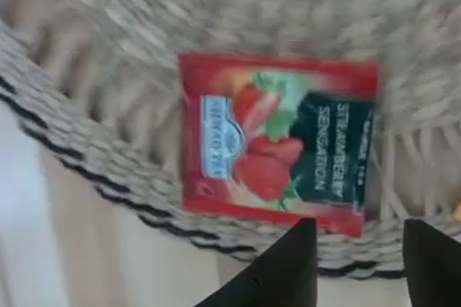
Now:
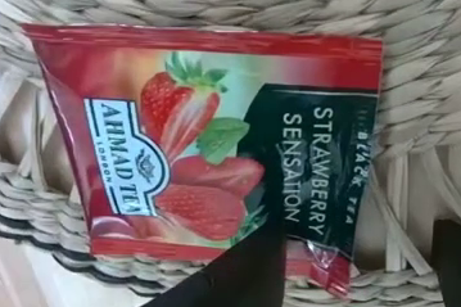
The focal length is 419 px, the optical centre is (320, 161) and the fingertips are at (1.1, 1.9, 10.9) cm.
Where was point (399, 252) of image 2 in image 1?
[389, 205]
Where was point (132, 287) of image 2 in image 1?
[195, 239]
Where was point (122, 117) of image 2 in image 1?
[222, 108]
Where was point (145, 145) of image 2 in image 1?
[232, 126]
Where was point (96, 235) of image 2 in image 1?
[187, 194]
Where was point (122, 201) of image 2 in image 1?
[210, 165]
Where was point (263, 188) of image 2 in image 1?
[303, 159]
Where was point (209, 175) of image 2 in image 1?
[270, 148]
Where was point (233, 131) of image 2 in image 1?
[287, 119]
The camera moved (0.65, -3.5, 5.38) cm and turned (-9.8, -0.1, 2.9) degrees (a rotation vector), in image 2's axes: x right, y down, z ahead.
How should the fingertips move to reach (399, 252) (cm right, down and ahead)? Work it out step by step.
Match in image 1: (389, 205)
Lens distortion: small
Without the rotation = (389, 205) rotated by (9.8, 0.1, -2.9) degrees = (390, 130)
Parallax in y = 130 - 252 = -122 px
Pixels from centre = 130 - 161 = -31 px
Depth = (focal length × move down - pixels from centre × move ahead) / parallax = (419 × (-3.5) - (-31) × 5.38) / (-122) = (-1466.5 - (-166.78)) / (-122) = -1299.72 / (-122) = 10.7 cm
Right of the camera = (x - centre x) × depth / focal length = (399 - 320) × 10.7 / 419 = 2.0 cm
Down from the camera = (y - centre y) × depth / focal length = (252 - 161) × 10.7 / 419 = 2.3 cm
From the fingertips = (right, down, depth) - fingertips = (2.0, 2.3, 10.7) - (1.1, 1.9, 10.9) = (0.9, 0.4, -0.2) cm
Between the fingers? yes
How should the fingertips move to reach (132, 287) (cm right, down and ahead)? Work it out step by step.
Match in image 1: (195, 239)
Lens distortion: small
Without the rotation = (195, 239) rotated by (9.8, 0.1, -2.9) degrees = (200, 173)
Parallax in y = 173 - 287 = -114 px
Pixels from centre = 173 - 161 = 12 px
Depth = (focal length × move down - pixels from centre × move ahead) / parallax = (419 × (-3.5) - 12 × 5.38) / (-114) = (-1466.5 - 64.56) / (-114) = -1531.06 / (-114) = 13.4 cm
Right of the camera = (x - centre x) × depth / focal length = (132 - 320) × 13.4 / 419 = -6.0 cm
Down from the camera = (y - centre y) × depth / focal length = (287 - 161) × 13.4 / 419 = 4.0 cm
From the fingertips = (right, down, depth) - fingertips = (-6.0, 4.0, 13.4) - (1.1, 1.9, 10.9) = (-7.1, 2.1, 2.5) cm
Between the fingers? no
